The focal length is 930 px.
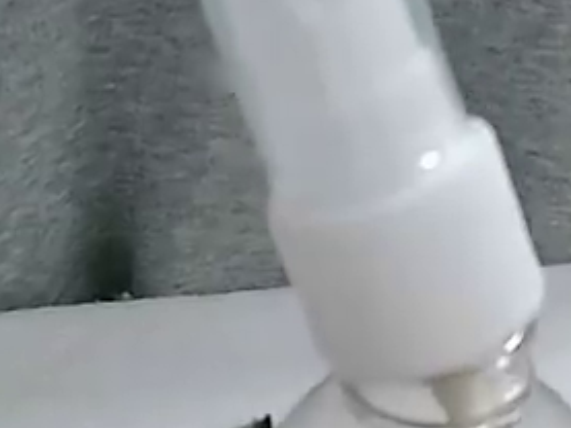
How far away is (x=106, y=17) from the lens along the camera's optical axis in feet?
0.955

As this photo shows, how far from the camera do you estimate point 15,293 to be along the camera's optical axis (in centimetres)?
33.7

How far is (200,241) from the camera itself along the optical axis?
1.073ft

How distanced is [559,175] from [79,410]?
182 mm

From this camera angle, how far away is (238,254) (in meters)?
0.329

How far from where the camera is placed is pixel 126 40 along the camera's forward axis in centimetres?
29.5

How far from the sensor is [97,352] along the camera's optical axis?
1.023ft

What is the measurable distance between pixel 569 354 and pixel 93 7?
183 millimetres

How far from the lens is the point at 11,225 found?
1.066ft

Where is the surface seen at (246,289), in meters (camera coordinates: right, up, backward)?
(-0.014, -0.027, -0.339)

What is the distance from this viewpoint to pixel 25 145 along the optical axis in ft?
1.020

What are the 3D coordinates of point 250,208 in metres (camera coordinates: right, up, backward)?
(-0.012, 0.002, -0.320)

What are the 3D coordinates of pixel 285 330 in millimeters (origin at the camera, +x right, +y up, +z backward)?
(0, -39, -314)

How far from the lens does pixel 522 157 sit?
0.324 m
